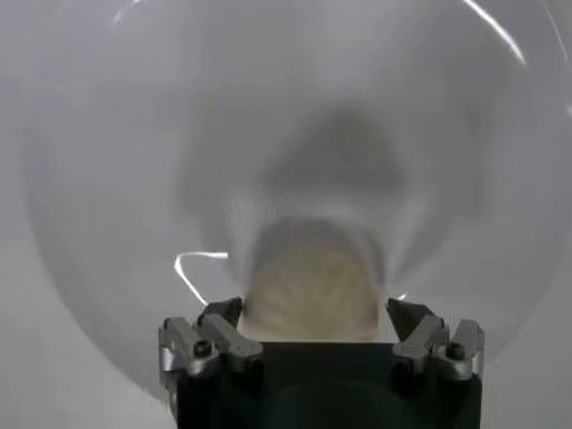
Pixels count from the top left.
How far is pixel (466,231) from where the picture was taken? 23.8 centimetres
What distance is pixel (147,26) from the camera at? 22.0 centimetres
Quick one: depth of pixel (447,227)? 23.9 centimetres
Give me the depth of pixel (225,217). 24.3 centimetres
Give me the depth of pixel (237,142). 23.6 centimetres
Pixel (466,231) to pixel (225,217), how far? 15.3 centimetres
